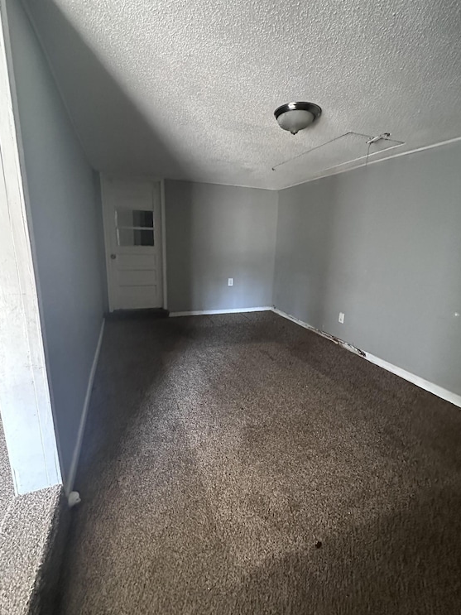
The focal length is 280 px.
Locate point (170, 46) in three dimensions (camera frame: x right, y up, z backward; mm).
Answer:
(-261, 1139, -1200)

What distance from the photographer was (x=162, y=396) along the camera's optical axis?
2073 millimetres

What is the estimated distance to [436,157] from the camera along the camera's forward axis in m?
2.21

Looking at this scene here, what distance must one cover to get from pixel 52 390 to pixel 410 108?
241 centimetres

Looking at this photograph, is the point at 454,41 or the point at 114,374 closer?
the point at 454,41

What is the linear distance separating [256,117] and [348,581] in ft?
7.98

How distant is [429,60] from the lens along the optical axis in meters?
1.24

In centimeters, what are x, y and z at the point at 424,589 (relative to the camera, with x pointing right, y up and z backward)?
(68, -99, -98)

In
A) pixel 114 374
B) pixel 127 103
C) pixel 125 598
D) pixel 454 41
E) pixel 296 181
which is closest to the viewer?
pixel 125 598

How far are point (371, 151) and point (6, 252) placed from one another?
2796 millimetres

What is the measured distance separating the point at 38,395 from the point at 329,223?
3.27 meters

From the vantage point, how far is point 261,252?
4.50 metres

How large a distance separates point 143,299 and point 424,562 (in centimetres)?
396

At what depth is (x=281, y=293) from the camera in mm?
4448

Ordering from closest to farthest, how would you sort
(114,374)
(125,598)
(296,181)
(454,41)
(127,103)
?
(125,598) < (454,41) < (127,103) < (114,374) < (296,181)

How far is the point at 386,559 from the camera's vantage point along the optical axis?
1.07 m

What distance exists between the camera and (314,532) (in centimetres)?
115

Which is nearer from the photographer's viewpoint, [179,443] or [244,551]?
[244,551]

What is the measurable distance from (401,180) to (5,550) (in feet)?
11.0

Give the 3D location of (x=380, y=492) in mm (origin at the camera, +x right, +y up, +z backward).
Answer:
(724, -898, -1351)

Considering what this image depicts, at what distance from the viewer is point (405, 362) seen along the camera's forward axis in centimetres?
251

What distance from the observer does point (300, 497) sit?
130 cm

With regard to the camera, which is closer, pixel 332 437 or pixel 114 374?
pixel 332 437
